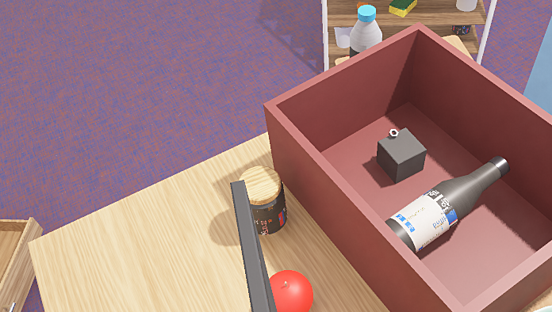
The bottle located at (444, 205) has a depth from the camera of 73.9 cm.
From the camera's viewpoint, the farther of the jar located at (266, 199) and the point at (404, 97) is the point at (404, 97).
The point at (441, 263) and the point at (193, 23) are 207.0 cm apart.
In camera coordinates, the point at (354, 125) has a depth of 93.1 cm.
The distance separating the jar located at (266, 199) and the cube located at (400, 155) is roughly 23.1 cm.
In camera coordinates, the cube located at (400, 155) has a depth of 83.7 cm.
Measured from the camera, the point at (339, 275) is 78.7 cm away.
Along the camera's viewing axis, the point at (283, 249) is 82.2 cm out.
